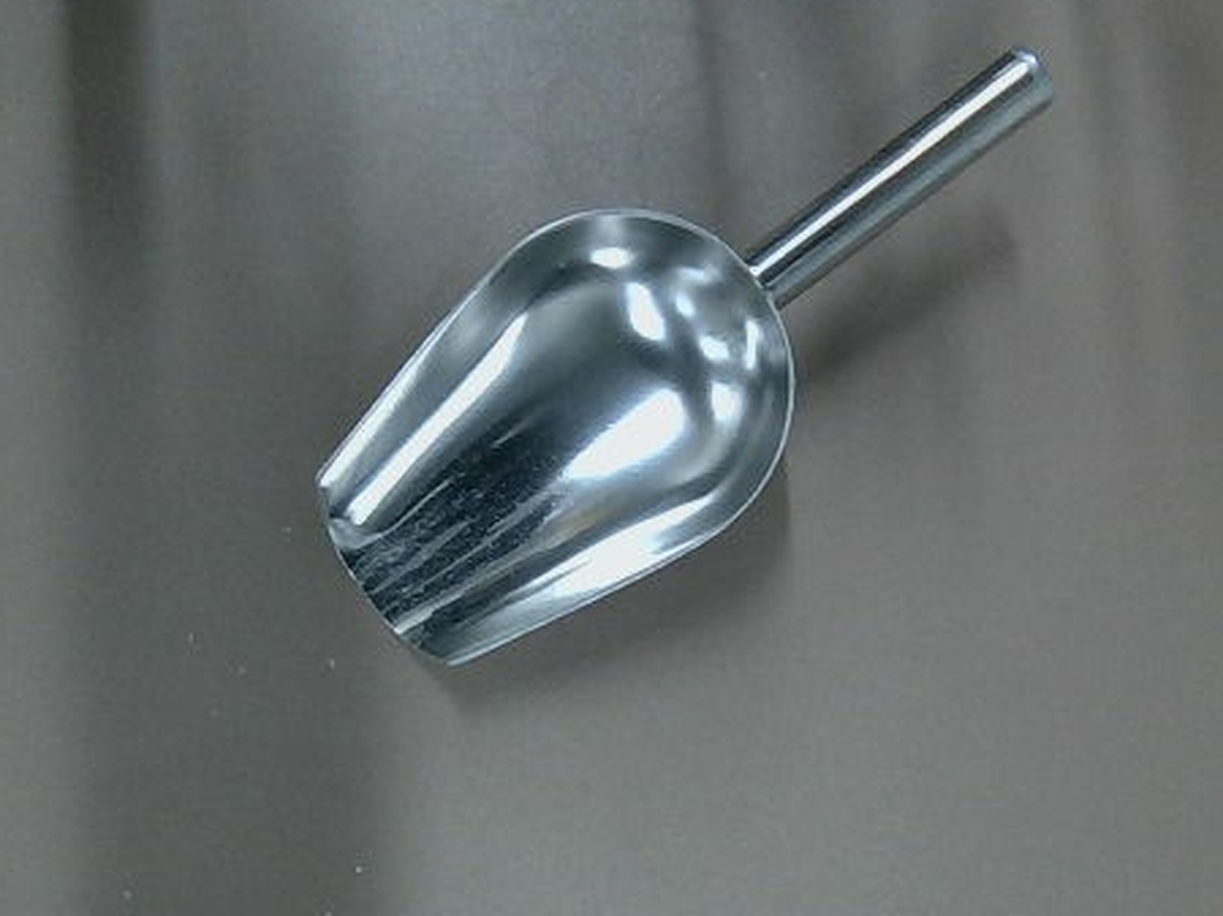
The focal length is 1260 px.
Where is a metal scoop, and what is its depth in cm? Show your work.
Location: (582, 425)
Edge pixels: (585, 213), (789, 416)
Size in pixels = √((789 - 585)² + (416 - 213)²) = 288 px
Physical size ≈ 7.8 cm
Depth = focal length × physical size / size in pixels = 1260 × 7.8 / 288 = 34.1 cm
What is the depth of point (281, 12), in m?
0.386
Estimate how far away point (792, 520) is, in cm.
38.0
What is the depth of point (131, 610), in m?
0.378
